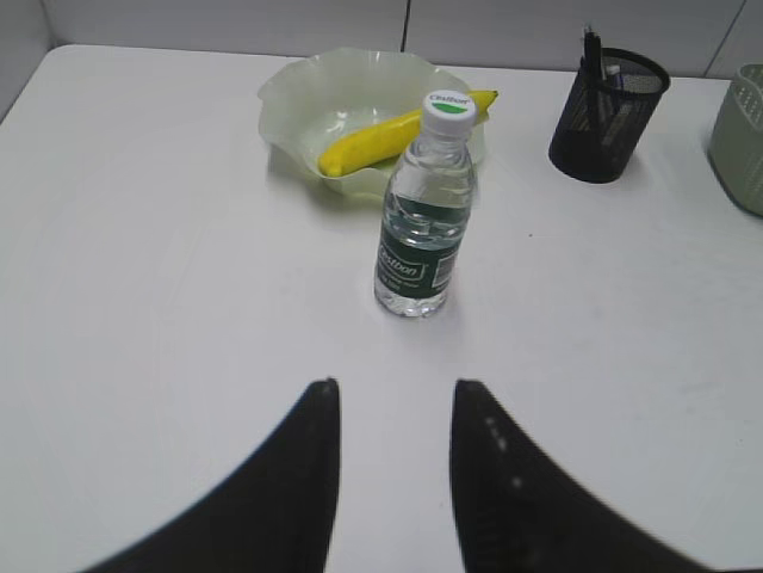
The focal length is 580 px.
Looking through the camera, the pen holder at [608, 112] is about 0.53 metres away.
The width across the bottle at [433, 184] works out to 0.06 metres.
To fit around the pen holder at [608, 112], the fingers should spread 0.07 metres.
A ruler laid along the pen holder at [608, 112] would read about 0.13 metres.
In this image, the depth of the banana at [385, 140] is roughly 0.54 metres.
